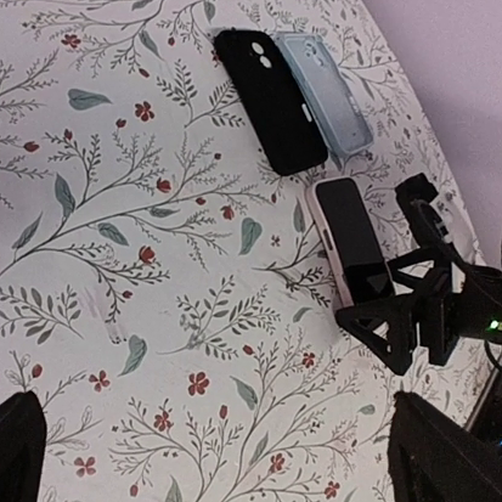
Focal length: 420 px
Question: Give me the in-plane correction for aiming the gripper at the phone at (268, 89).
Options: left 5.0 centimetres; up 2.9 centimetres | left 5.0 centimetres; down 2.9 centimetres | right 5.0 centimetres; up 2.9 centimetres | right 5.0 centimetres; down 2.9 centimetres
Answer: right 5.0 centimetres; up 2.9 centimetres

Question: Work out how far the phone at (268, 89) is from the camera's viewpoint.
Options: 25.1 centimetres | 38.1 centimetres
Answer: 38.1 centimetres

